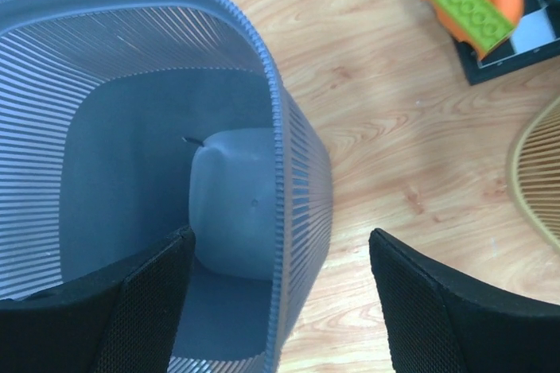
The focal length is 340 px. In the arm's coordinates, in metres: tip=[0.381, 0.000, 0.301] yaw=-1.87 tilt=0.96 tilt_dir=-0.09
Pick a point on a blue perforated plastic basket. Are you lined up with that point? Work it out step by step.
Blue perforated plastic basket: at (71, 109)
Going straight down, the gripper lands at: (281, 231)
Offset right in the picture: about -0.211 m
Offset up in the picture: about 0.091 m
Picture right, in the arm's axes = (cos(yaw), sin(yaw)) = (cos(-1.87), sin(-1.87)) = (-0.295, -0.956)
Picture up, in the arm's axes = (-sin(yaw), cos(yaw)) = (0.956, -0.295)
Move = offset right * picture right + offset up * picture up = -0.211 * (-0.295, -0.956) + 0.091 * (0.956, -0.295) = (0.149, 0.175) m
New position = tip + move = (0.381, 0.000) + (0.149, 0.175) = (0.530, 0.175) m
Distance to move = sqrt(0.149^2 + 0.175^2) = 0.230 m
Lined up (within 0.02 m)? 0.230 >= 0.02, so no
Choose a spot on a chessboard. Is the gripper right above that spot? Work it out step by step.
Chessboard: at (547, 36)
Going straight down, the gripper lands at: (281, 231)
Offset right in the picture: about 0.201 m
Offset up in the picture: about 0.191 m
Picture right, in the arm's axes = (cos(yaw), sin(yaw)) = (cos(-1.87), sin(-1.87)) = (-0.295, -0.956)
Picture up, in the arm's axes = (-sin(yaw), cos(yaw)) = (0.956, -0.295)
Move = offset right * picture right + offset up * picture up = 0.201 * (-0.295, -0.956) + 0.191 * (0.956, -0.295) = (0.123, -0.249) m
New position = tip + move = (0.381, 0.000) + (0.123, -0.249) = (0.504, -0.249) m
Distance to move = sqrt(0.123^2 + (-0.249)^2) = 0.278 m
Lined up (within 0.02 m)? 0.278 >= 0.02, so no
